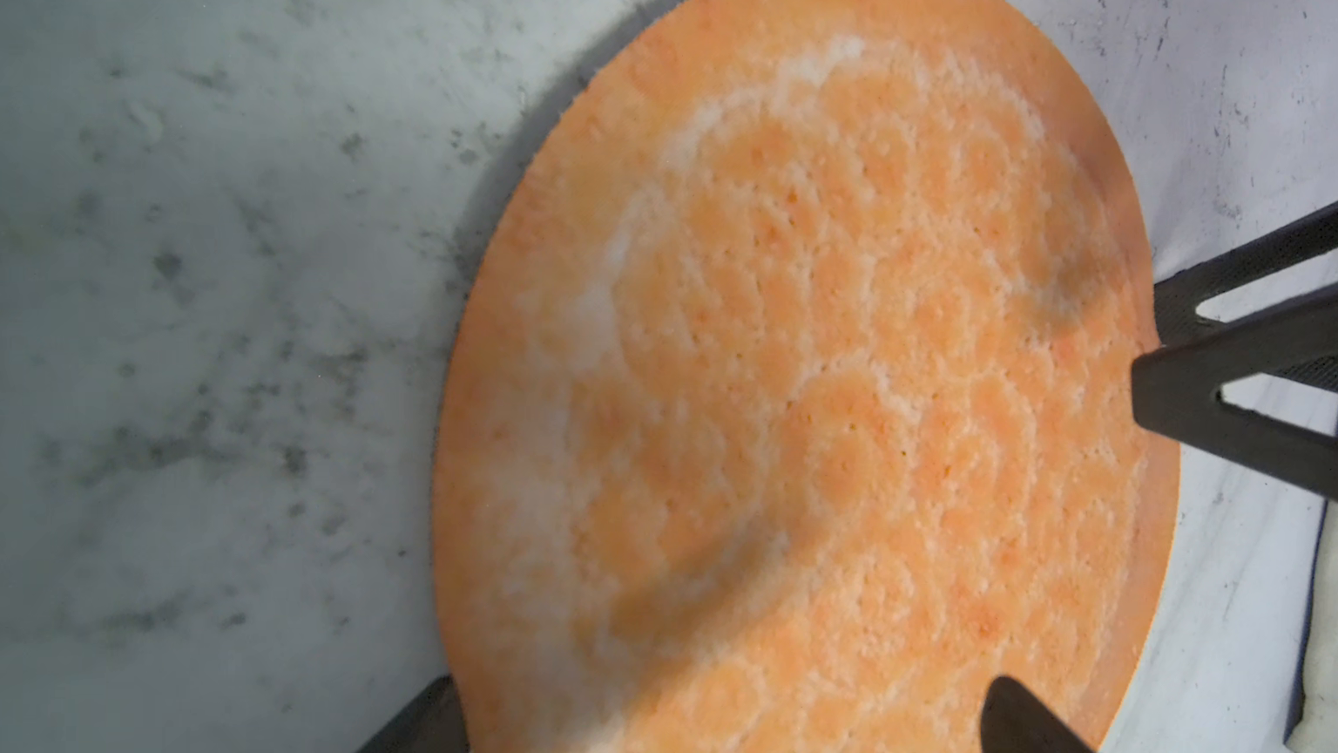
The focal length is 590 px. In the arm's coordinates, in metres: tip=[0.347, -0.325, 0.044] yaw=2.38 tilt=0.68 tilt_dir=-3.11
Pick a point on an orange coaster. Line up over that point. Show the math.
Orange coaster: pixel (808, 488)
Spot straight below the gripper: (684, 656)
Gap right in the picture ≈ 0.027 m
Gap up in the picture ≈ 0.028 m
Picture right, in the arm's axes = (cos(yaw), sin(yaw)) = (cos(2.38), sin(2.38)) = (-0.724, 0.690)
Picture up, in the arm's axes = (-sin(yaw), cos(yaw)) = (-0.690, -0.724)
Move = gap right * picture right + gap up * picture up = 0.027 * (-0.724, 0.690) + 0.028 * (-0.690, -0.724) = (-0.039, -0.002) m
Target = tip + move = (0.347, -0.325) + (-0.039, -0.002) = (0.308, -0.327) m
Distance to move = sqrt((-0.039)^2 + (-0.002)^2) = 0.039 m
Lined up to begin with (within 0.02 m)? 0.039 >= 0.02, so no
